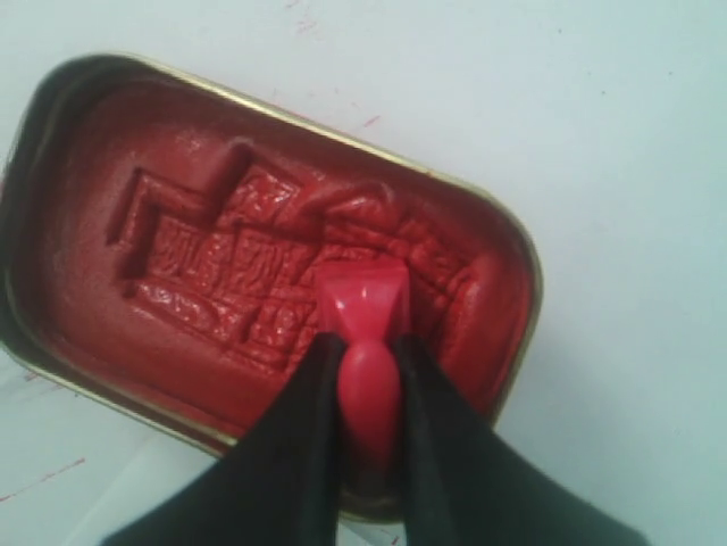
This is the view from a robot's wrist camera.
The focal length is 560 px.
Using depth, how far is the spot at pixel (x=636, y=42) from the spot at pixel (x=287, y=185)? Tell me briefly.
Roughly 11.3 cm in a straight line.

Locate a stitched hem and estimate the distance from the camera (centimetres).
I'd need a view that shows the stitched hem, and this one doesn't.

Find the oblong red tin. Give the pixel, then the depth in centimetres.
(x=170, y=263), 15.0 cm

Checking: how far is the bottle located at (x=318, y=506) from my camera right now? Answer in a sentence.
I'd need a view that shows the bottle, and this one doesn't.

